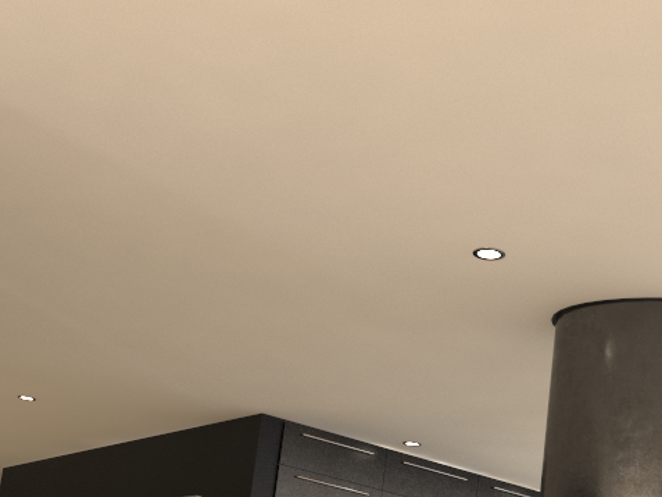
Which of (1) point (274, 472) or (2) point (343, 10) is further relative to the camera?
(1) point (274, 472)

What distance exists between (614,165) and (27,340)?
10.8ft

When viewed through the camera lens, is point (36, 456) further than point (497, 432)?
Yes

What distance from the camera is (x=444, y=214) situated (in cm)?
377

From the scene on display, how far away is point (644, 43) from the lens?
2.79 m

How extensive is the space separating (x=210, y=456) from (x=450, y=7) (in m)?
4.50

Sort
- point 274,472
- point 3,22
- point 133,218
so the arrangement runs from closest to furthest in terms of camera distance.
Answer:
point 3,22
point 133,218
point 274,472

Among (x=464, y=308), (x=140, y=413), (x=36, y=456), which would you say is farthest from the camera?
(x=36, y=456)

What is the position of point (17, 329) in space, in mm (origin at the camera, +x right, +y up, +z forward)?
(-1430, -363, 5557)

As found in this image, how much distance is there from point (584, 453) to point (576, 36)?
1.78 m

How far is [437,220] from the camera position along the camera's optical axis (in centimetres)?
381

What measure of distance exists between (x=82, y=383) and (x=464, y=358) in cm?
227

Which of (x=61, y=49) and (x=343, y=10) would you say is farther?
(x=61, y=49)

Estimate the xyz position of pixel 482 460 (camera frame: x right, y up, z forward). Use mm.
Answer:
(870, -1203, 6965)

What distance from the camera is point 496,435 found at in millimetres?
6347

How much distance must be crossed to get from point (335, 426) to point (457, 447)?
699 millimetres

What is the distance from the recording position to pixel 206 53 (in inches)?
120

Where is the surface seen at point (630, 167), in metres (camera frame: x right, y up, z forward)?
(0.78, 0.21, 3.34)

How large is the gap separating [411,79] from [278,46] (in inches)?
13.0

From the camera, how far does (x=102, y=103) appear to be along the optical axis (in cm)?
335

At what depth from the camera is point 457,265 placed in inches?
163

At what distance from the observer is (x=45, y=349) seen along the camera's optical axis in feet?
19.1

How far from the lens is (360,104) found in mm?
3191
